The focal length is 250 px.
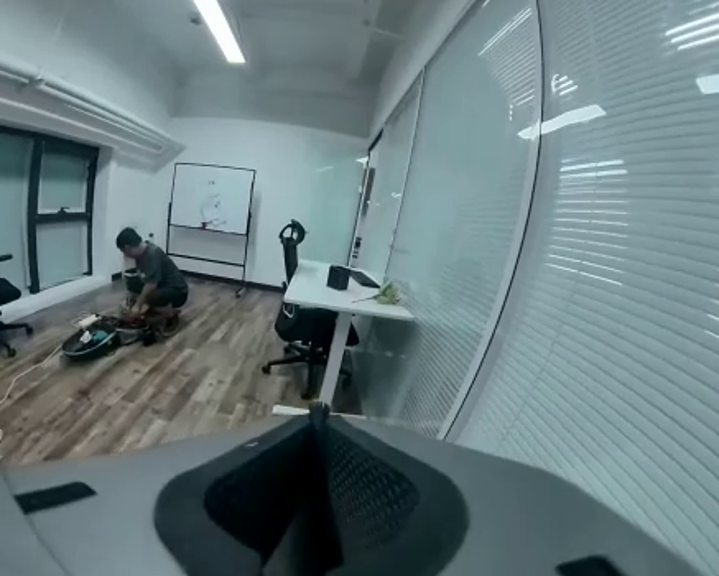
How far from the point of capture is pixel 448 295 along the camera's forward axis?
984mm

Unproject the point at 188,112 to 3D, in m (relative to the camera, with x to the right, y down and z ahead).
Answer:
(-2.669, -2.909, 2.984)

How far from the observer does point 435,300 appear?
1.07 meters

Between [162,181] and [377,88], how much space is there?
150.72 inches

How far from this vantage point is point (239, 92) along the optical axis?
3.09 m

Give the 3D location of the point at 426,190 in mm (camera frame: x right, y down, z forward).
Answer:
(378, -535, 1324)

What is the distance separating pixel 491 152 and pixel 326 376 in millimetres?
1322

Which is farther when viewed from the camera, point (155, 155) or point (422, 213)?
point (155, 155)

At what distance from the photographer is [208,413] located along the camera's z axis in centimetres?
123.7

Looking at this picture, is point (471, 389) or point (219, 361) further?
point (219, 361)

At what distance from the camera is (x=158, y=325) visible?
1.92 meters

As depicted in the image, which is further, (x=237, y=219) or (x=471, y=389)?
(x=237, y=219)

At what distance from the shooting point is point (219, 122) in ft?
10.31

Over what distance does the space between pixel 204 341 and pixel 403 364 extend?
1811 millimetres

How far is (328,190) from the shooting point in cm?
371.4

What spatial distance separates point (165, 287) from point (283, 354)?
127.7 cm

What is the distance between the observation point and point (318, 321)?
171.1 cm

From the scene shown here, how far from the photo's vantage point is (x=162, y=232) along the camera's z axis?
328.9 centimetres

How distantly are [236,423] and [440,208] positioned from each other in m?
1.62

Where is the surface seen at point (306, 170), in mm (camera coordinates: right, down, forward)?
(-775, -1826, 3585)

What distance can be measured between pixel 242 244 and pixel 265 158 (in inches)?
54.65

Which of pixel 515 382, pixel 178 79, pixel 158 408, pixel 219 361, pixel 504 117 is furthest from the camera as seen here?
pixel 178 79

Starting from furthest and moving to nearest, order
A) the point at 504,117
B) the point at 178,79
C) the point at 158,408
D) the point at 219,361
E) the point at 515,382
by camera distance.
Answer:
the point at 178,79 → the point at 219,361 → the point at 158,408 → the point at 504,117 → the point at 515,382
